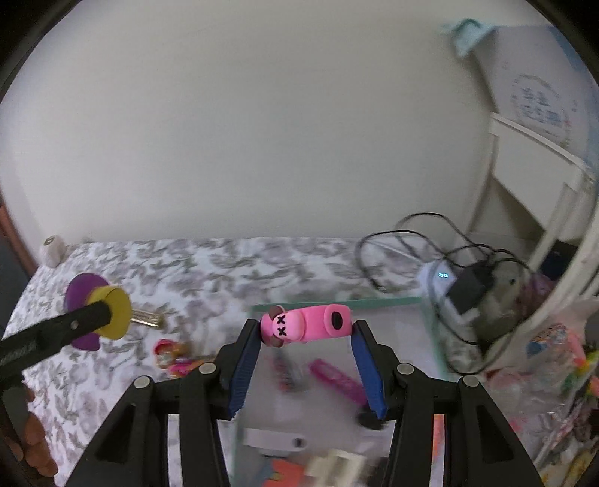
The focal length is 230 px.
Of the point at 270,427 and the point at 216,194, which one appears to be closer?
the point at 270,427

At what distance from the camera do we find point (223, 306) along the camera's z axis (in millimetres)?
324

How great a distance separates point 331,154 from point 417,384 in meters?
0.369

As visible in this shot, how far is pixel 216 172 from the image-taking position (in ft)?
1.259

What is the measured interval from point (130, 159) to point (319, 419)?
0.576 m

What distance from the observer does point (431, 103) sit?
0.879ft

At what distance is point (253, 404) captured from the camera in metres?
0.223

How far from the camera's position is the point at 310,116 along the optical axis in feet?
1.030

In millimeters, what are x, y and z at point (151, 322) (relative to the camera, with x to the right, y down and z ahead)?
(-231, 89, 288)

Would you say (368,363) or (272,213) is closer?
(368,363)

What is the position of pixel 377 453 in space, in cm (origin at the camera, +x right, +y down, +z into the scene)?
(7.8, 20.2, 17.3)

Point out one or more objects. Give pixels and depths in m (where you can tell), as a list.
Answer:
- clear bin (337, 303)
- pink bar (337, 378): 0.226 m
- small red trinket (166, 350): 0.241 m
- charger (470, 287): 0.233 m
- pink toy (306, 324): 0.102 m

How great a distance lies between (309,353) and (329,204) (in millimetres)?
271

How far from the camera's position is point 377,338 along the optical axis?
0.901 ft

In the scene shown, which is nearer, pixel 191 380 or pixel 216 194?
pixel 191 380

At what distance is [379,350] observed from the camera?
8.9 cm

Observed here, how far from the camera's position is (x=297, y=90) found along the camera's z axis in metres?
0.285

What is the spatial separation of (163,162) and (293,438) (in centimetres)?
49.3
